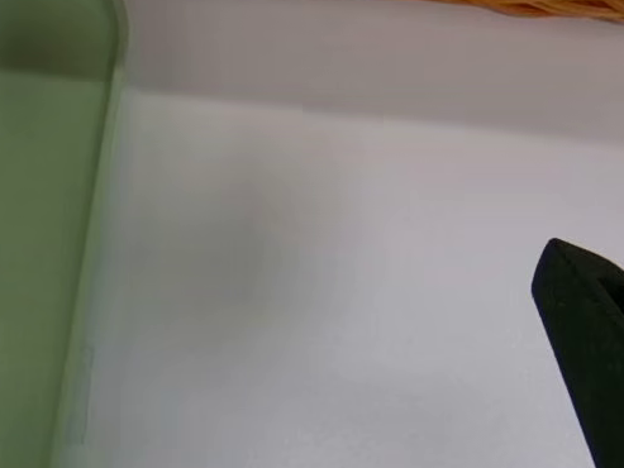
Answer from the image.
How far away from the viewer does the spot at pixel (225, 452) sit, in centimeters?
About 24.9 centimeters.
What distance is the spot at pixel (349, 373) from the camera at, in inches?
About 10.2 inches.
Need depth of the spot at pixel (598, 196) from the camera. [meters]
About 0.281 meters.
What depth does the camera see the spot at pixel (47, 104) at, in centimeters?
About 26.2 centimeters.
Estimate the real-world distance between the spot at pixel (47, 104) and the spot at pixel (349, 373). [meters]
About 0.130 meters.
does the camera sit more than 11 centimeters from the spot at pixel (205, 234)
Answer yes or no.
Yes.
